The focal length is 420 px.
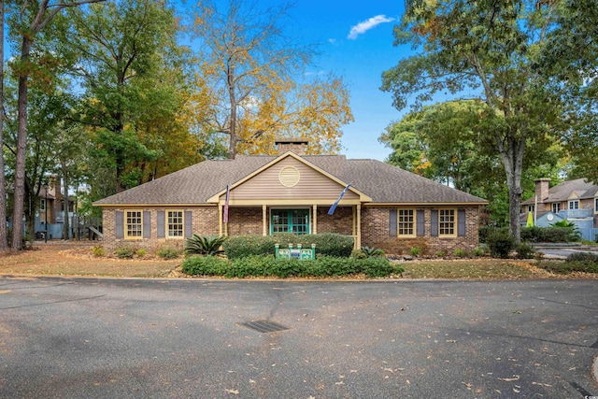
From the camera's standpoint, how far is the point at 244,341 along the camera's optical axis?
633cm

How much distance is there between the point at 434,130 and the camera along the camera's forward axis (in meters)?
22.3

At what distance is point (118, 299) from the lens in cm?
958

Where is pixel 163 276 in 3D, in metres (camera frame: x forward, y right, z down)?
(13.89, -4.50, 2.54)

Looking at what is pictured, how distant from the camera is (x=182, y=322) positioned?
7.45 meters

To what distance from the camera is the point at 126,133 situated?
2402 centimetres

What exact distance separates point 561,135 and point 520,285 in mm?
12223

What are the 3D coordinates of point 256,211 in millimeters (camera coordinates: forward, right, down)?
(21438, -2172, 620)

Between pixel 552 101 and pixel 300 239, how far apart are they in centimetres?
1018

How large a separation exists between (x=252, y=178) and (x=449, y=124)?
10.3m

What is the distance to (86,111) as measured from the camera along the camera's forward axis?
24766 mm

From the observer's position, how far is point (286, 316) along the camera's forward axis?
8148 millimetres

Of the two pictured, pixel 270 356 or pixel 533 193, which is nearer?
pixel 270 356

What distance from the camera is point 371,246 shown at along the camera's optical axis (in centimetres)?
2103

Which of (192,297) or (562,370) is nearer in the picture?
(562,370)

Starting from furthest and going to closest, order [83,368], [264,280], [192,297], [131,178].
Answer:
[131,178], [264,280], [192,297], [83,368]

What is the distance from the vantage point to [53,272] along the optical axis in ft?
46.8

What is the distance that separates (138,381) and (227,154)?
32930mm

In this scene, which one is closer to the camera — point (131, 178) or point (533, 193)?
point (131, 178)

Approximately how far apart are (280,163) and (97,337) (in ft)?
47.3

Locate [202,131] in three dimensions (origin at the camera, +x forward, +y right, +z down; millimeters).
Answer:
(33438, -7705, -5435)

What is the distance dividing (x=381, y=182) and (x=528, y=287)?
38.8 feet

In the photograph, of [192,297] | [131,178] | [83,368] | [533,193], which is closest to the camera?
[83,368]
